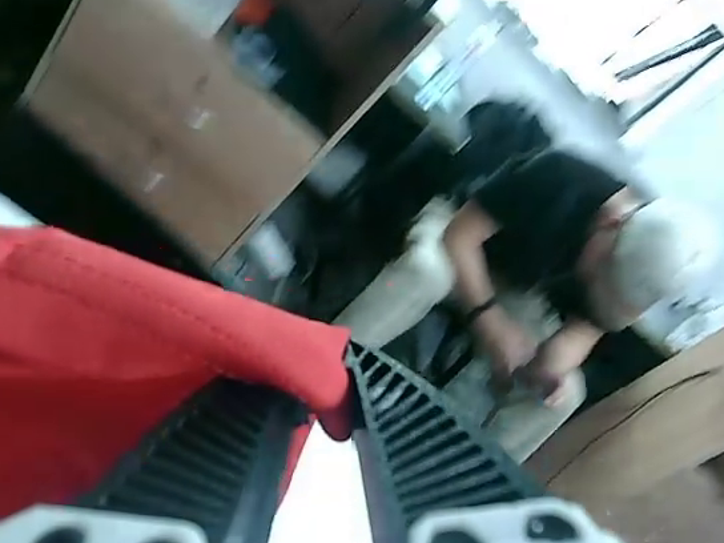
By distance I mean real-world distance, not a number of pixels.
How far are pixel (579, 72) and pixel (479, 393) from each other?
I get 1.25 m.
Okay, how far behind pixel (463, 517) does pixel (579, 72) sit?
Just about 2.11 m.
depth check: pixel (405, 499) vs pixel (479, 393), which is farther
Pixel (479, 393) is the more distant one.
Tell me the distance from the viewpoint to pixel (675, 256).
Around 1.24 m.
